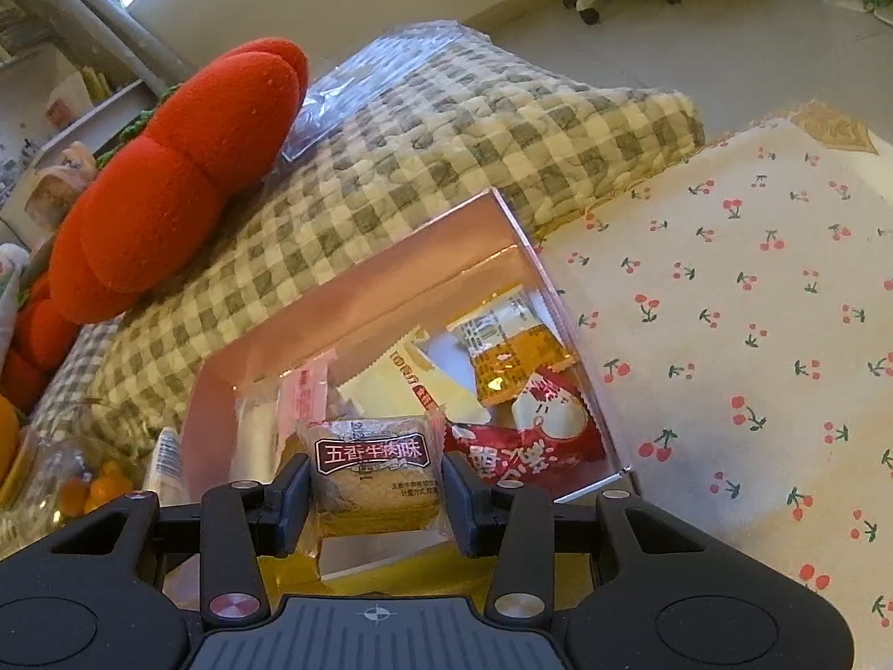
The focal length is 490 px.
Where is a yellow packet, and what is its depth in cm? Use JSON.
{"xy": [505, 336], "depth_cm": 24.1}
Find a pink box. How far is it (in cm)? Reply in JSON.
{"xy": [472, 251], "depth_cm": 30.1}
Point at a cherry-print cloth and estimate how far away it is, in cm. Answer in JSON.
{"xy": [729, 295], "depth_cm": 18.9}
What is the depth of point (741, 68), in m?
0.750
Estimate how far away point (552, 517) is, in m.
0.081
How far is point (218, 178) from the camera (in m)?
0.367
